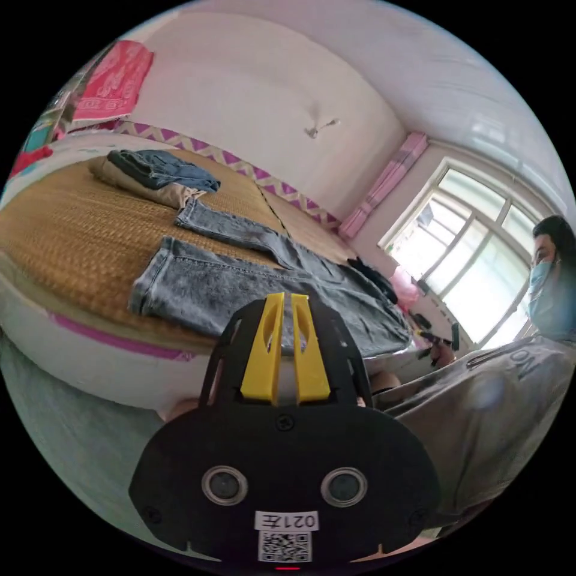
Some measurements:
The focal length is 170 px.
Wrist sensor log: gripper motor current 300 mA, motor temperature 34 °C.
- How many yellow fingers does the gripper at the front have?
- The gripper has two yellow fingers.
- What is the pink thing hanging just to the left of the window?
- A curtain
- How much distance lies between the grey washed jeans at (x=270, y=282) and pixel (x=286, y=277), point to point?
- 96 mm.
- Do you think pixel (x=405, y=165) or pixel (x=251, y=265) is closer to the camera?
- Pixel (x=251, y=265).
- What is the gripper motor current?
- The gripper motor current is 300 mA.
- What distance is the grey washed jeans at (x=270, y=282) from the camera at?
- 498 mm.
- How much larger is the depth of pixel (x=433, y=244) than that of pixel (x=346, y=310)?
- 1560 mm.
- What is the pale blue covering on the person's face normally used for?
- Covering the nose and mouth
